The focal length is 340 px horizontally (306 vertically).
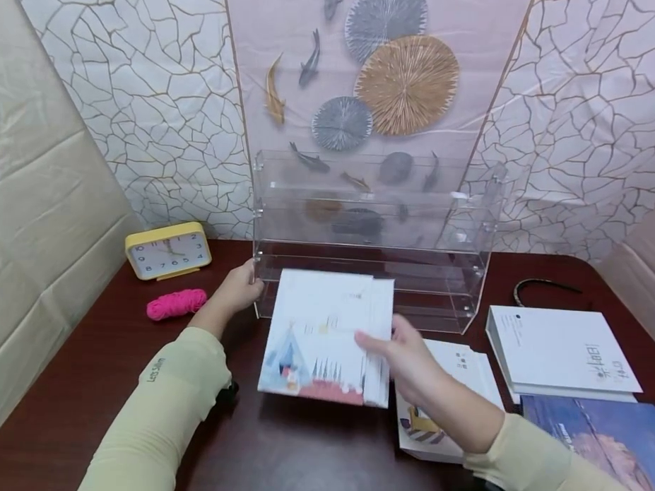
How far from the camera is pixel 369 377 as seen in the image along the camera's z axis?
417 mm

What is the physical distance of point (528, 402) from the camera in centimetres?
48.6

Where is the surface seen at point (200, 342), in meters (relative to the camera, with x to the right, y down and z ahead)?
(-0.160, 0.135, 0.422)

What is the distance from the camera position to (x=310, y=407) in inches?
19.44

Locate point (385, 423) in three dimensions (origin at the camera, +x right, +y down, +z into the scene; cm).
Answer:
(8.0, 27.3, 48.0)

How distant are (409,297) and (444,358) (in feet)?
0.551

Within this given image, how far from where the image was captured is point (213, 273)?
0.699m

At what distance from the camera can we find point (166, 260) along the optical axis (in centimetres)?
67.1

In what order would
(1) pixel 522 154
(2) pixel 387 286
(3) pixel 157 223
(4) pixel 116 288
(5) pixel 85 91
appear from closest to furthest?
1. (2) pixel 387 286
2. (5) pixel 85 91
3. (1) pixel 522 154
4. (4) pixel 116 288
5. (3) pixel 157 223

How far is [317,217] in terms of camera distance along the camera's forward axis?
71.7 cm

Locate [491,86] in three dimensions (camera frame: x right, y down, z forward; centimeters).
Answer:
(24.3, -26.2, 51.6)

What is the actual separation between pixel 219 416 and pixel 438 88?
618mm

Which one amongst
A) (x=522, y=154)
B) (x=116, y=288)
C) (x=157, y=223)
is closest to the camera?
(x=522, y=154)

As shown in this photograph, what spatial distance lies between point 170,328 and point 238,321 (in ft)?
0.406

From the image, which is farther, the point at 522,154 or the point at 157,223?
the point at 157,223

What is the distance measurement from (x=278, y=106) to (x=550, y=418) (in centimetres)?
62.9

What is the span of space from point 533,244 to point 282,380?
63.2cm

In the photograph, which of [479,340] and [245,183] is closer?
[479,340]

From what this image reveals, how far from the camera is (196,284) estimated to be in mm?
672

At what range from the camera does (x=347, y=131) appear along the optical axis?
57.1 centimetres

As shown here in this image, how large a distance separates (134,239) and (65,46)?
343mm

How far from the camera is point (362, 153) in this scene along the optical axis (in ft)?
1.959

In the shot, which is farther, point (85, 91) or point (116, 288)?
point (116, 288)
